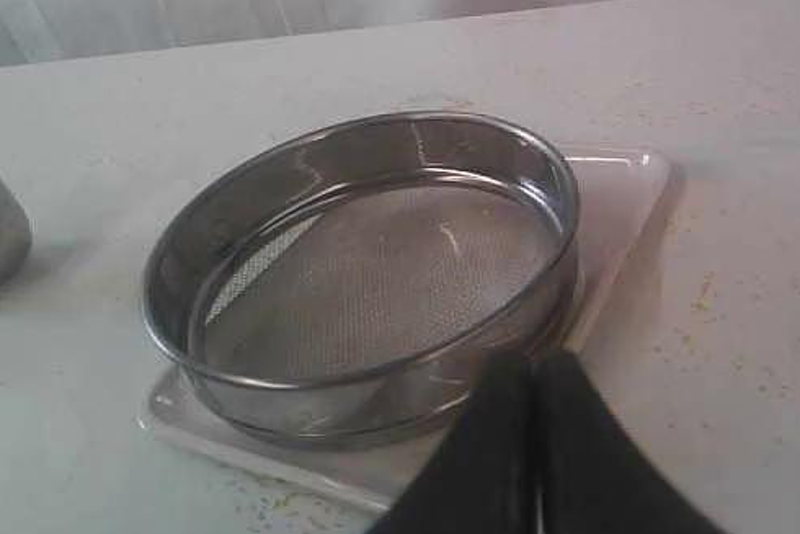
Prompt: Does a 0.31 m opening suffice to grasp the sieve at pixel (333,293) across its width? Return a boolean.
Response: True

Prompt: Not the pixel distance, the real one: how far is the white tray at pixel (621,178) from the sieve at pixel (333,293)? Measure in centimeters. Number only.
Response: 17.4

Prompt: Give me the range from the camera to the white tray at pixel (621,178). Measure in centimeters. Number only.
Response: 46.7

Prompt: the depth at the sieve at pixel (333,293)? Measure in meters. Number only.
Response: 0.424

